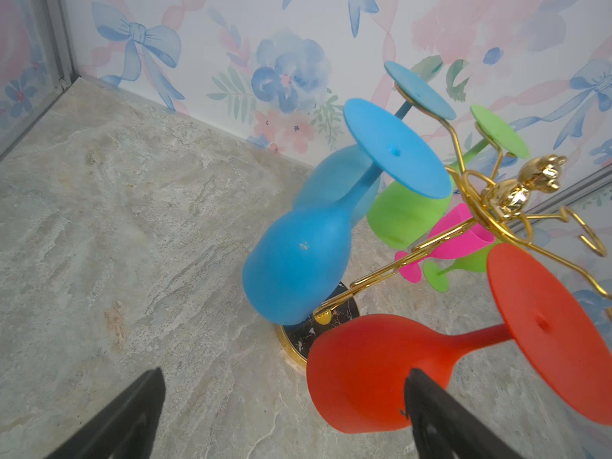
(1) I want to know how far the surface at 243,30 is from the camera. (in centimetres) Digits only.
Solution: 44.8
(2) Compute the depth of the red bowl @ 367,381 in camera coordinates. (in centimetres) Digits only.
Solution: 17.9
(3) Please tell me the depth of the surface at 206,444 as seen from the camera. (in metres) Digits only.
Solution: 0.274
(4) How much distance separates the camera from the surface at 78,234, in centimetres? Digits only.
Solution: 31.6
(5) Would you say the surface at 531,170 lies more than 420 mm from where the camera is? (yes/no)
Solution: No
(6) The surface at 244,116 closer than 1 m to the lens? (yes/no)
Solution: Yes
